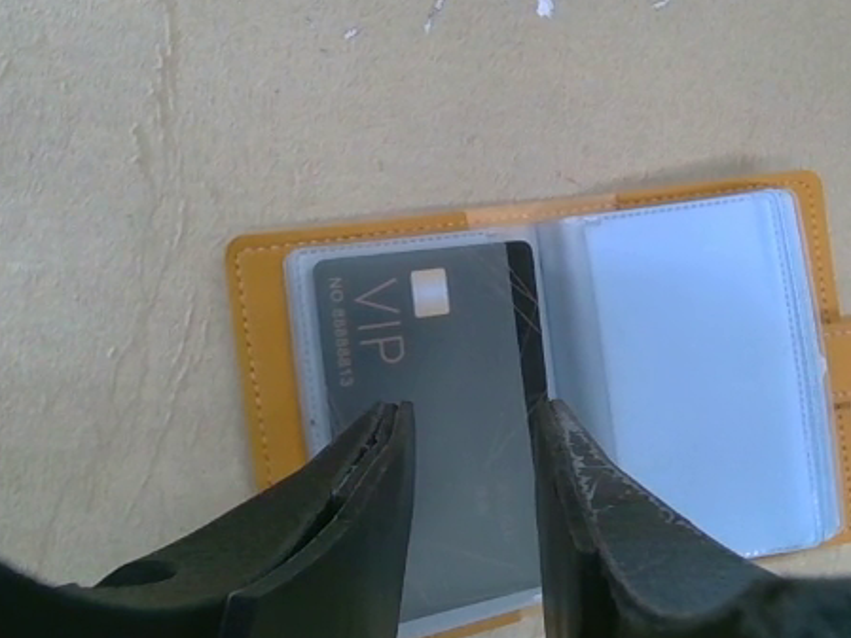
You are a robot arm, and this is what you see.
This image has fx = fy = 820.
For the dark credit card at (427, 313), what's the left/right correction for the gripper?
1.2 centimeters to the left
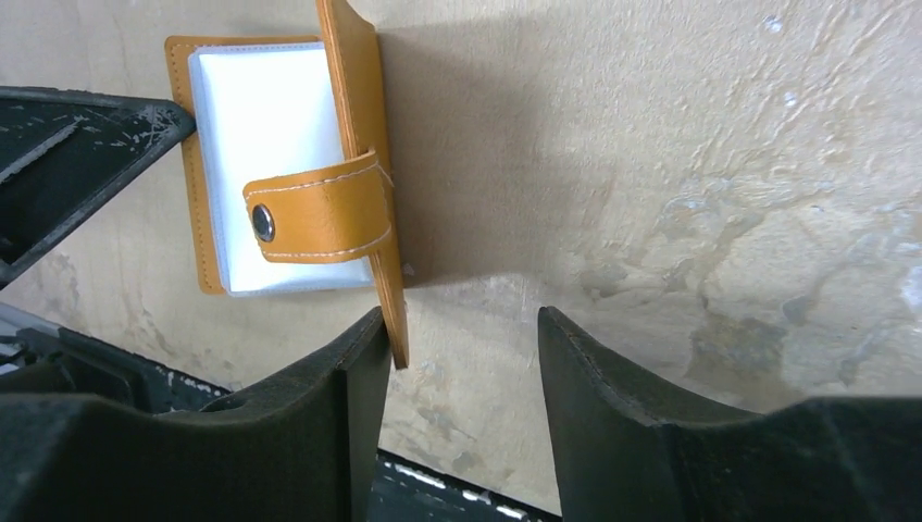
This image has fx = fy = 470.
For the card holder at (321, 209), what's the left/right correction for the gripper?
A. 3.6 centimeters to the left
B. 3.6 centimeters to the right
A. 3.6 centimeters to the left
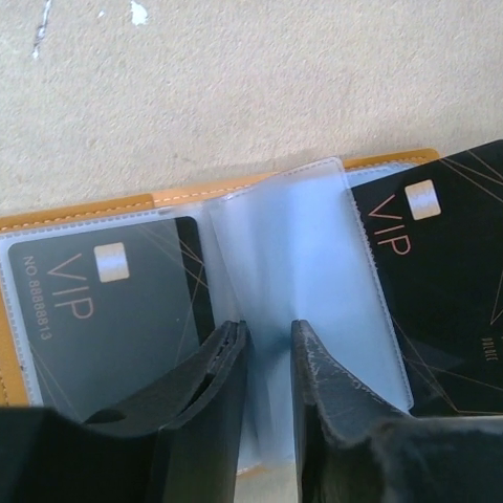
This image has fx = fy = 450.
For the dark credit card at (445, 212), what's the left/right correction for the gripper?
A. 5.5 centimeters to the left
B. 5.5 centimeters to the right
B. 5.5 centimeters to the right
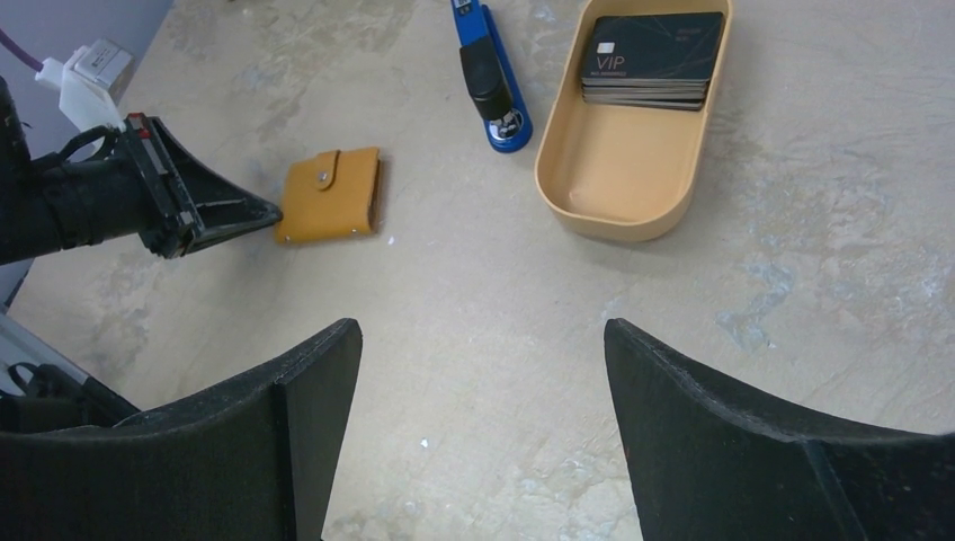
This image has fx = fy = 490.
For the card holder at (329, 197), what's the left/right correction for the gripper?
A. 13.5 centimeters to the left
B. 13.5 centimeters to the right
A. 13.5 centimeters to the left
